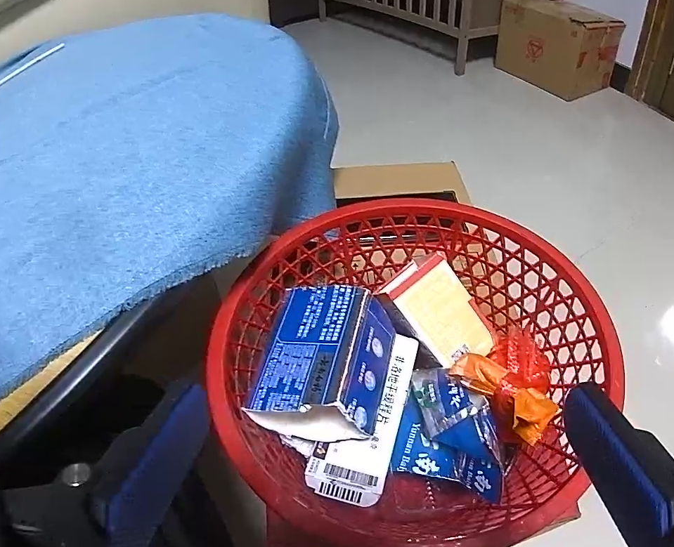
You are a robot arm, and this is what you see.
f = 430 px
Q: How far is the blue packet @ 450,453 away from the white box @ 359,453, in m?
A: 0.066
Q: Which is the more distant of the spot at pixel 378,26 and the white box @ 359,453?
A: spot at pixel 378,26
Q: Which one is farther, camera-wise: the spot at pixel 246,80 or the blue packet @ 450,453?
A: spot at pixel 246,80
Q: Of the spot at pixel 673,380 and the spot at pixel 642,151, which lies nearer to the camera?
A: spot at pixel 673,380
Q: What's the distance to the spot at pixel 264,287 from the camera position, in m?
A: 0.279
